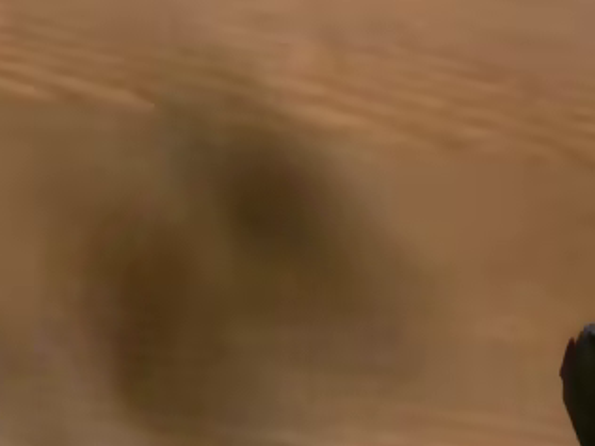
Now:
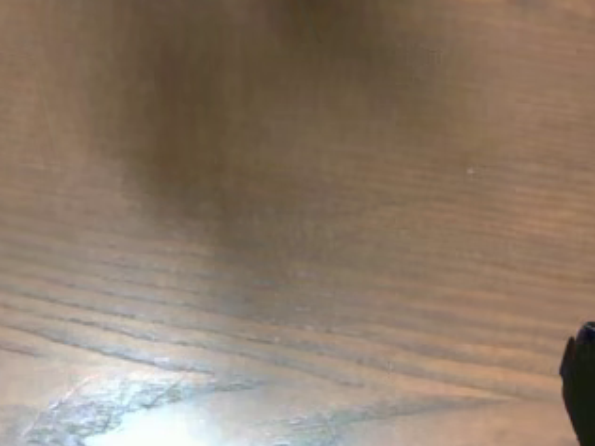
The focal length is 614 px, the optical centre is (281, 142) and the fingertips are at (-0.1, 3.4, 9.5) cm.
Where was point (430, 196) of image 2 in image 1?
[393, 305]
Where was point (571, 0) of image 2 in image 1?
[493, 146]
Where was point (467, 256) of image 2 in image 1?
[436, 361]
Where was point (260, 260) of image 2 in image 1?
[237, 366]
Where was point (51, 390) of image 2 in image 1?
out of view
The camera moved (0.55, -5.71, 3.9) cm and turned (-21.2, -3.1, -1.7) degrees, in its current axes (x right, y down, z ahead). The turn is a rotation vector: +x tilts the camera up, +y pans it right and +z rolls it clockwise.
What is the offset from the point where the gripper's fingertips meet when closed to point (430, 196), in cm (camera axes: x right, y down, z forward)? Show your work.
Match in image 1: (393, 305)
Lens distortion: small
With the camera's turn undone = (393, 305) rotated by (21.2, 3.1, 1.7) degrees = (423, 78)
Shift in y = 78 − 196 = -118 px
Pixels from centre = 78 − 142 = -64 px
Depth = (focal length × move down − pixels from centre × move ahead) ÷ shift = (614 × (-5.71) − (-64) × 3.9) ÷ (-118) = (-3505.94 − (-249.6)) ÷ (-118) = -3256.34 ÷ (-118) = 27.6 cm
Right of the camera = (x − centre x) × depth ÷ focal length = (430 − 281) × 27.6 ÷ 614 = 6.7 cm
Down from the camera = (y − centre y) × depth ÷ focal length = (196 − 142) × 27.6 ÷ 614 = 2.4 cm
From the fingertips = (right, down, depth) − fingertips = (6.7, 2.4, 27.6) − (-0.1, 3.4, 9.5) = (6.8, -1.0, 18.1) cm
Between the fingers? no
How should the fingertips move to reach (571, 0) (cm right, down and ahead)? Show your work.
Match in image 1: (493, 146)
Lens distortion: small
With the camera's turn undone = (493, 146) rotated by (21.2, 3.1, 1.7) degrees = (551, -86)
Shift in y = -86 − 0 = -86 px
Pixels from centre = -86 − 142 = -228 px
Depth = (focal length × move down − pixels from centre × move ahead) ÷ shift = (614 × (-5.71) − (-228) × 3.9) ÷ (-86) = (-3505.94 − (-889.2)) ÷ (-86) = -2616.74 ÷ (-86) = 30.4 cm
Right of the camera = (x − centre x) × depth ÷ focal length = (571 − 281) × 30.4 ÷ 614 = 14.4 cm
Down from the camera = (y − centre y) × depth ÷ focal length = (0 − 142) × 30.4 ÷ 614 = -7.0 cm
From the fingertips = (right, down, depth) − fingertips = (14.4, -7.0, 30.4) − (-0.1, 3.4, 9.5) = (14.5, -10.4, 20.9) cm
Between the fingers? no
